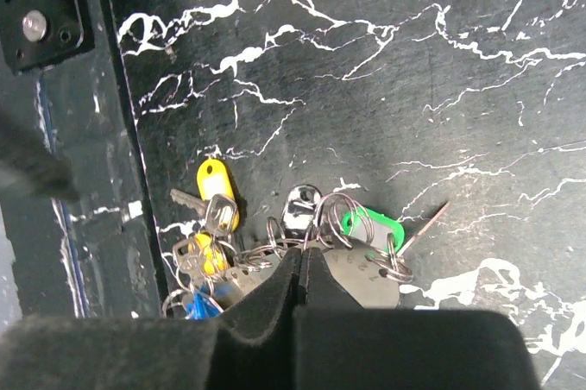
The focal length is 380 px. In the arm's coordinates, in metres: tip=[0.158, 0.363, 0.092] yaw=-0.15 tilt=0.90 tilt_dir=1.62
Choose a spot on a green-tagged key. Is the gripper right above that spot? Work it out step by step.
Green-tagged key: at (387, 226)
Going straight down, the gripper lands at: (332, 243)
Offset right in the image: about 0.030 m
Offset up in the image: about 0.010 m
Image right, in the arm's axes = (cos(yaw), sin(yaw)) = (cos(-0.15), sin(-0.15)) = (0.989, -0.149)
Image up, in the arm's axes = (-sin(yaw), cos(yaw)) = (0.149, 0.989)
Move = offset right * image right + offset up * image up = 0.030 * (0.989, -0.149) + 0.010 * (0.149, 0.989) = (0.031, 0.005) m
Goal = tip + move = (0.158, 0.363) + (0.031, 0.005) = (0.189, 0.368) m
Length of the move = sqrt(0.031^2 + 0.005^2) = 0.031 m
Lined up (within 0.02 m)? 0.031 >= 0.02, so no
